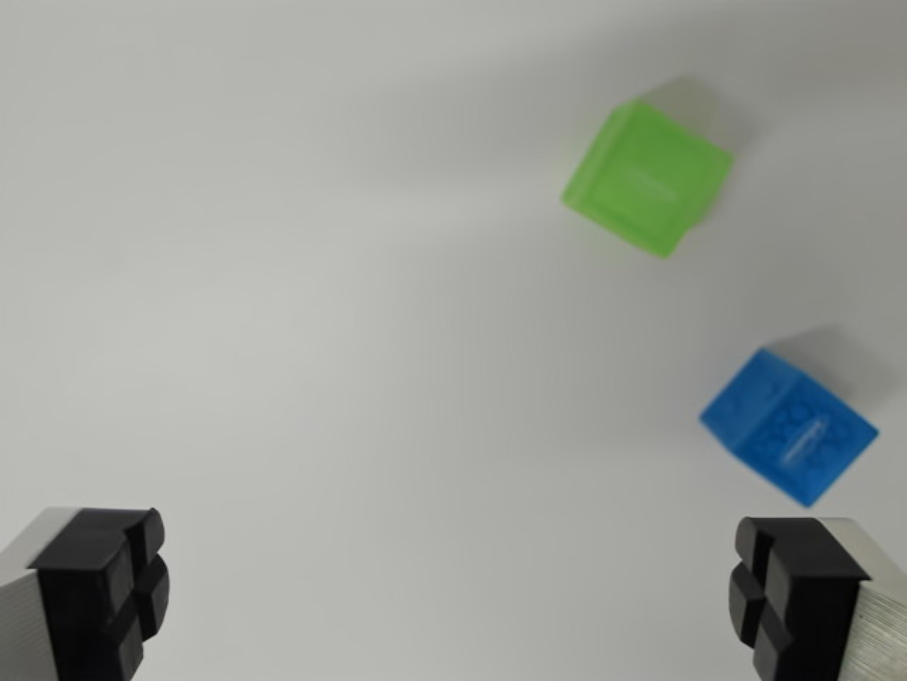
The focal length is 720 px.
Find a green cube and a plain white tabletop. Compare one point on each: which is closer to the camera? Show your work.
Green cube: at (648, 179), depth ≈ 34.1 cm
Plain white tabletop: at (312, 311), depth ≈ 40.9 cm
Depths: 34.1 < 40.9
Closer: green cube
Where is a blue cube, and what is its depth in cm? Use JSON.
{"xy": [790, 426], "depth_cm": 36.6}
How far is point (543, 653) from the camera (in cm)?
45.0
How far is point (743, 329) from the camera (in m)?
0.404
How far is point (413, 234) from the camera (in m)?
0.398
